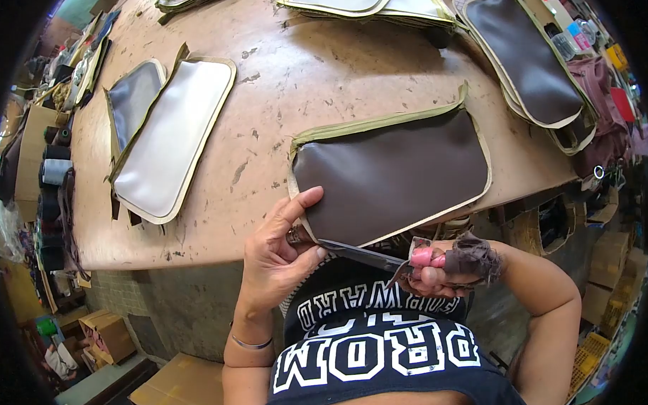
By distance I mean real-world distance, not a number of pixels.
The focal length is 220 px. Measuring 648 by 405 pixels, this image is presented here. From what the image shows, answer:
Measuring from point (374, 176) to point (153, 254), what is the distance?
305 millimetres

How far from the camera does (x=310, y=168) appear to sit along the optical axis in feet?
0.624

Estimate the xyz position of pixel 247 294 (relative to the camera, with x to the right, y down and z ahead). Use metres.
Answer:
(-0.069, 0.083, 0.176)

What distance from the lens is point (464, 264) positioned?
144 mm

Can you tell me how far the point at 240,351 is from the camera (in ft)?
0.719

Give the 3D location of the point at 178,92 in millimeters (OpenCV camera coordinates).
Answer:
(-194, -147, 214)

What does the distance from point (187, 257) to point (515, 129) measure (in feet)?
1.552

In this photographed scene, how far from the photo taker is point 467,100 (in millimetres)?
209

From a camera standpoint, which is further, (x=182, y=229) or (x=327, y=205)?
(x=182, y=229)

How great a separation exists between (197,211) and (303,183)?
5.56 inches

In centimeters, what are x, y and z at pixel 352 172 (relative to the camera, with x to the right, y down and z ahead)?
(2.5, -2.7, 19.3)

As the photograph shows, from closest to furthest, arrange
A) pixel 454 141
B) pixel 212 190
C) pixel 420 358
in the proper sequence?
pixel 420 358, pixel 454 141, pixel 212 190

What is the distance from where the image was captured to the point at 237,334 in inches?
8.26

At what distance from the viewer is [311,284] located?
329 mm

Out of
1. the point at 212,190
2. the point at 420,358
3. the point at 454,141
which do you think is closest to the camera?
the point at 420,358

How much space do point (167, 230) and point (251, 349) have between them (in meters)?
0.189

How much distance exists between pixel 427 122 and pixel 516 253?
0.172 m

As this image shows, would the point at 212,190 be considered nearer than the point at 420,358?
No

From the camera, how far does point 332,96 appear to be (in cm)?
21.9

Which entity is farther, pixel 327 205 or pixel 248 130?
pixel 248 130

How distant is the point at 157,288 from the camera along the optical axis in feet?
3.395

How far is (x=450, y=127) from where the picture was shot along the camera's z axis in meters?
0.201

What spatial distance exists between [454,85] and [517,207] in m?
0.885
